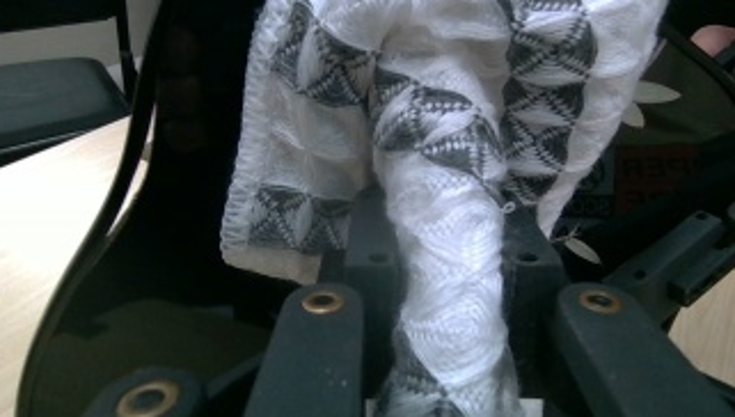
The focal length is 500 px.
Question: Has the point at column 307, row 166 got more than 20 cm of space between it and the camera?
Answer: Nope.

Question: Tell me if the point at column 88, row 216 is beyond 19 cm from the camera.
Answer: Yep.

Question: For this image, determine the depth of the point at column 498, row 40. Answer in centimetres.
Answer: 8.1 cm.

